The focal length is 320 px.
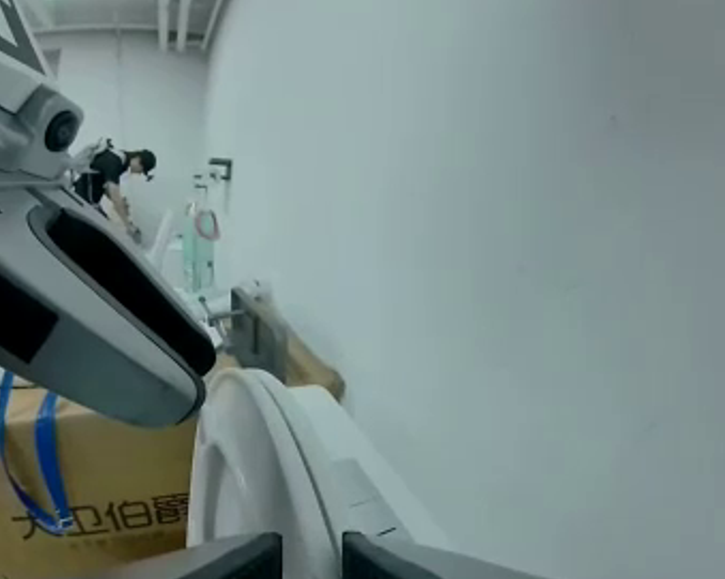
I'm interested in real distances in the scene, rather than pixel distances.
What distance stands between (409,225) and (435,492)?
32.3 centimetres

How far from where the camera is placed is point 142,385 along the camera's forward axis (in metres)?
0.083

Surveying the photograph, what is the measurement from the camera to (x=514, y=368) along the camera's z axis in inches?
10.84

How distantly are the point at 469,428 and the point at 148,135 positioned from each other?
384.7cm

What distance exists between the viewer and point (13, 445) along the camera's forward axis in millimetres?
256

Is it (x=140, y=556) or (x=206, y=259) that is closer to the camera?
(x=140, y=556)

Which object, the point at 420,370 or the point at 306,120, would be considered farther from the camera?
the point at 306,120

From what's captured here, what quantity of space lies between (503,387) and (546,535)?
134 millimetres

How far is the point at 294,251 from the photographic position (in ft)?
2.504

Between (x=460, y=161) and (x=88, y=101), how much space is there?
13.176 ft

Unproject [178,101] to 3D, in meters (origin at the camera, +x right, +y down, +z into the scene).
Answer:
(-1.777, -2.044, 2.950)

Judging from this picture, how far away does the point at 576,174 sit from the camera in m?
0.244

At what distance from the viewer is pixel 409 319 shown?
0.406 metres

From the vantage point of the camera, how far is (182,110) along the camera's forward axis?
2980 millimetres

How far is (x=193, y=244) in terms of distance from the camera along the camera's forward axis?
2.480 ft

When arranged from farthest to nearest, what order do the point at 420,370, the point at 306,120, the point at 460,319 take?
the point at 306,120, the point at 420,370, the point at 460,319

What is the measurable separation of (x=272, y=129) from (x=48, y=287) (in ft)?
3.406

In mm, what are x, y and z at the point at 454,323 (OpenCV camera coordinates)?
(97, 34, 343)

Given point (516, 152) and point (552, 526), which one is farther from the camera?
point (516, 152)

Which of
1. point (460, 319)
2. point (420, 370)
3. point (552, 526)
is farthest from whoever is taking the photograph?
point (420, 370)

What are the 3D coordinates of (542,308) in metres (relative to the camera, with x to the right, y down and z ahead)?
(0.148, 0.011, 0.261)

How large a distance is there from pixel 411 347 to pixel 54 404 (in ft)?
1.619

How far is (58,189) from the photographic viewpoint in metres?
0.113
